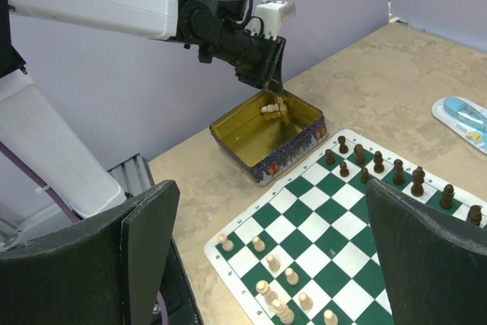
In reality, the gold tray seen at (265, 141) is 17 cm wide.
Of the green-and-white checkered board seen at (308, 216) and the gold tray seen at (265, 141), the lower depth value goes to the green-and-white checkered board.
